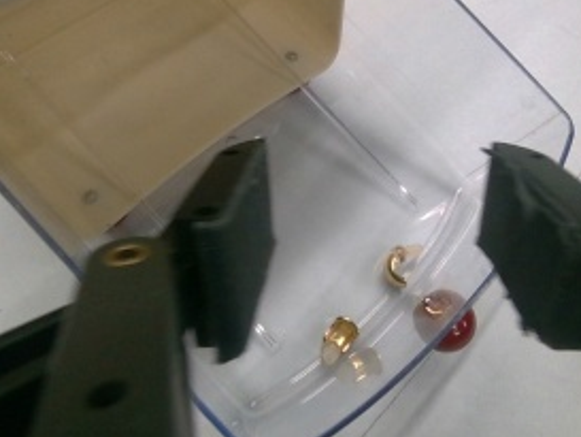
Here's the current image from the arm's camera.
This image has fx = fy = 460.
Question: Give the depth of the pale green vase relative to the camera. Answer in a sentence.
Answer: No pale green vase in view, so I can't say.

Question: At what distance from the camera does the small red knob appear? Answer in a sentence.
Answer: The small red knob has a depth from the camera of 12.6cm.

